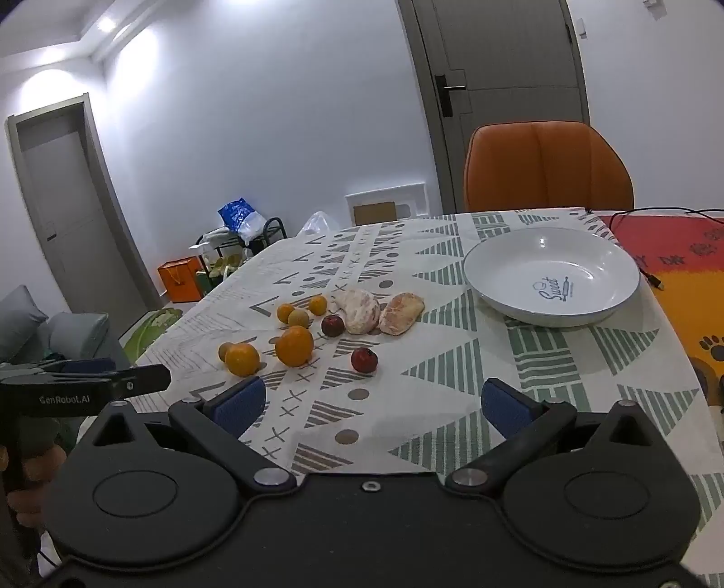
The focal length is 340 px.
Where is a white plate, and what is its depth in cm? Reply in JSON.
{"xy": [549, 276], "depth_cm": 37.2}
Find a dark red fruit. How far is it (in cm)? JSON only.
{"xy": [333, 325], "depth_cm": 37.4}
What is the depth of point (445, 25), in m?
1.267
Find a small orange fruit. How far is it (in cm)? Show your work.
Pixel: (295, 346)
Endpoints: (281, 361), (309, 332)
Apparent size = √((309 - 281)² + (361 - 332)²) = 40 px
Physical size ≈ 4.2 cm
Distance = focal length × physical size / apparent size = 340 × 4.2 / 40 = 35.7 cm
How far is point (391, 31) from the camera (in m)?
1.346
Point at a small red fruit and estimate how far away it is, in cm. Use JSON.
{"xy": [363, 358], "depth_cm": 30.8}
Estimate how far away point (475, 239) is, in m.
0.508
